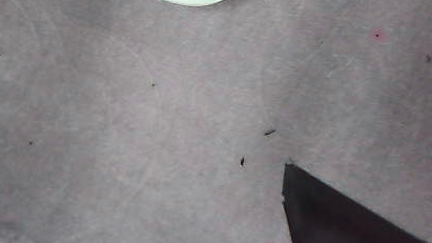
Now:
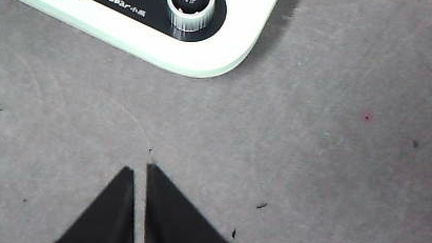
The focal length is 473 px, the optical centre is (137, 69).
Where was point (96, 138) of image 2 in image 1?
[97, 76]
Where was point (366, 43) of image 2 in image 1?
out of view
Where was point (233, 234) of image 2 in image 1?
[242, 161]
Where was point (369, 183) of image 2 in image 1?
[381, 102]
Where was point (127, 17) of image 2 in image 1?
out of view
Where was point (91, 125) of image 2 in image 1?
[92, 64]
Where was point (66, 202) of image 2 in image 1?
[72, 142]
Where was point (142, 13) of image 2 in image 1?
out of view
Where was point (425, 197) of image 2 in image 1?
out of view
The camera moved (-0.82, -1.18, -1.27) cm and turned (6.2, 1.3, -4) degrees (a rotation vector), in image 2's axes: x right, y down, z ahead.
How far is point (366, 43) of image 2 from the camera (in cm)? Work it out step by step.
In image 1: out of view, so can't triangulate
Estimated depth ≈ 38.0 cm
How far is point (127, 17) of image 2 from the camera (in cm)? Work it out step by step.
In image 1: out of view, so can't triangulate
Estimated depth ≈ 34.1 cm
